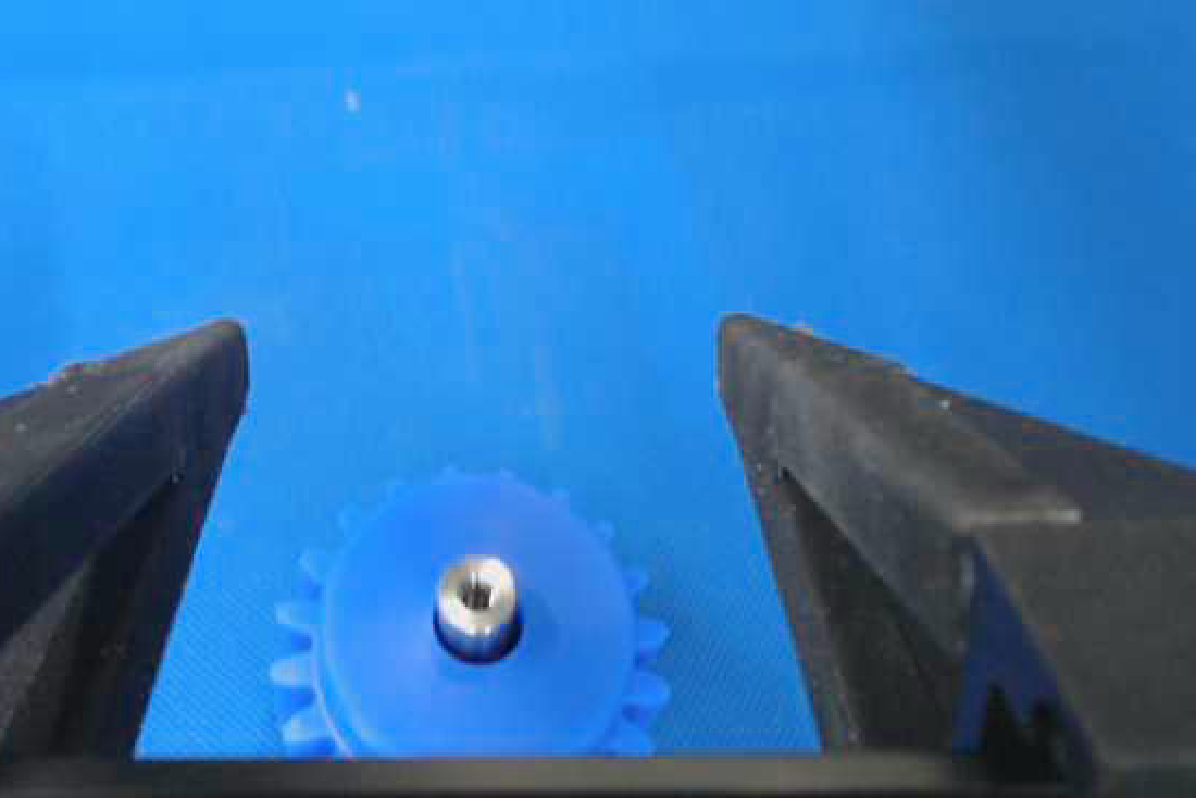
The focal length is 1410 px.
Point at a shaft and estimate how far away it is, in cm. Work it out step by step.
Location: (477, 603)
Opposite edges: (477, 555), (477, 664)
Size in pixels = 664 - 555 = 109 px
True size ≈ 1.5 cm
Distance from the camera = focal length × true size / size in pixels = 1410 × 1.5 / 109 = 19.4 cm
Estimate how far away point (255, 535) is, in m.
0.27
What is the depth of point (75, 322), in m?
0.29
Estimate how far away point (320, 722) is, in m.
0.21
